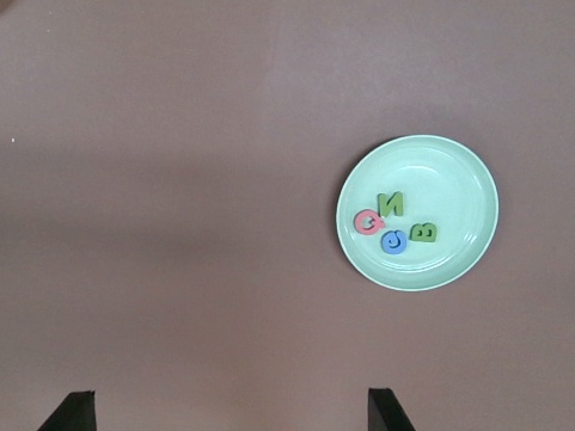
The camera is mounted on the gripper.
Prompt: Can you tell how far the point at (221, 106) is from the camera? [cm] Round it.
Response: 57 centimeters

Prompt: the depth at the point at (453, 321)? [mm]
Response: 633 millimeters

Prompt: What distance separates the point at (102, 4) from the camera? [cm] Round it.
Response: 55 centimeters

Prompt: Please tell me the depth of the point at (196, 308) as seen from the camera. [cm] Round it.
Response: 63 centimeters

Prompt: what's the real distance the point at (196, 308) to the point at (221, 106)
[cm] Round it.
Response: 27 centimeters

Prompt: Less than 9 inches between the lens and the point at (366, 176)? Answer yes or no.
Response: No

